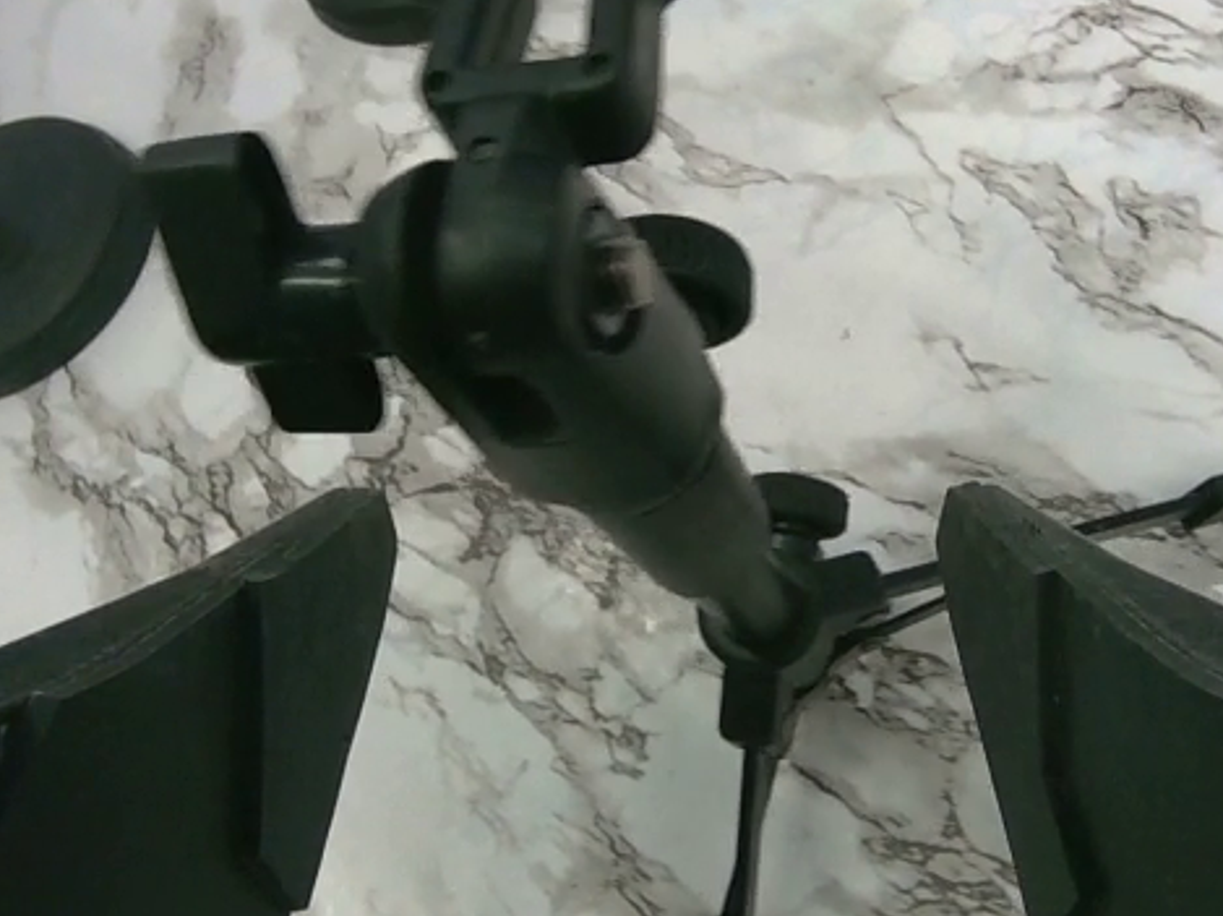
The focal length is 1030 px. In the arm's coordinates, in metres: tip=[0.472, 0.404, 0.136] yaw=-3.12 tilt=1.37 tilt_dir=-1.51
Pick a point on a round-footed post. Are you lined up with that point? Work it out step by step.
Round-footed post: pixel (9, 257)
Going straight down, the gripper lands at: (775, 678)
Gap right in the picture ≈ -0.251 m
Gap up in the picture ≈ 0.147 m
Picture right, in the arm's axes = (cos(yaw), sin(yaw)) = (cos(-3.12), sin(-3.12)) = (-1.000, -0.022)
Picture up, in the arm's axes = (-sin(yaw), cos(yaw)) = (0.022, -1.000)
Move = gap right × picture right + gap up × picture up = -0.251 × (-1.000, -0.022) + 0.147 × (0.022, -1.000) = (0.254, -0.141) m
New position = tip + move = (0.472, 0.404) + (0.254, -0.141) = (0.726, 0.263) m
Distance to move = √(0.254² + (-0.141)²) = 0.291 m
Lined up (within 0.02 m)? 0.291 ≥ 0.02, so no
